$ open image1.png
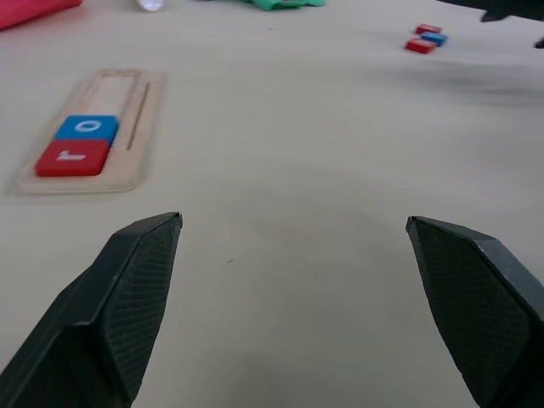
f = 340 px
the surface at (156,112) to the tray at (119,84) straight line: 7 cm
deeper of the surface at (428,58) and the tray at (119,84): the surface at (428,58)
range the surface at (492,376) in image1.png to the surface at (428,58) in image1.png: 44 cm
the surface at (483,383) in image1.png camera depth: 7 cm
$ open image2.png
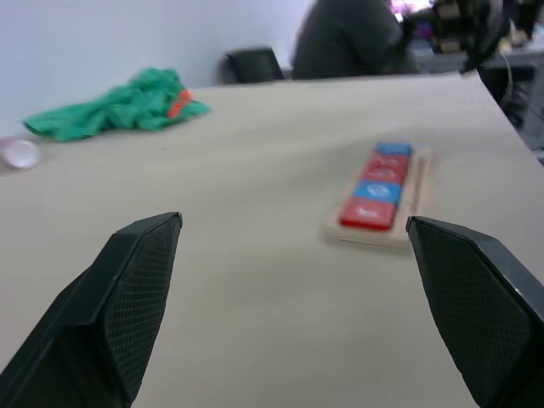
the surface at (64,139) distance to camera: 51 cm
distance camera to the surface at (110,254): 7 cm
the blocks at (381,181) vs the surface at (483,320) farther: the blocks at (381,181)
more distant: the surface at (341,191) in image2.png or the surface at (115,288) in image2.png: the surface at (341,191) in image2.png
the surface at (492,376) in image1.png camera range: 6 cm
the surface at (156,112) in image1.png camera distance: 26 cm
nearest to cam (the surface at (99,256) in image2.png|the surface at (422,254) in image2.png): the surface at (99,256) in image2.png
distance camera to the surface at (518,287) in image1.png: 6 cm
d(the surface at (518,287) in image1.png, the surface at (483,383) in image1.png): 2 cm
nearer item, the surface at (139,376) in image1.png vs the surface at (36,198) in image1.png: the surface at (139,376) in image1.png
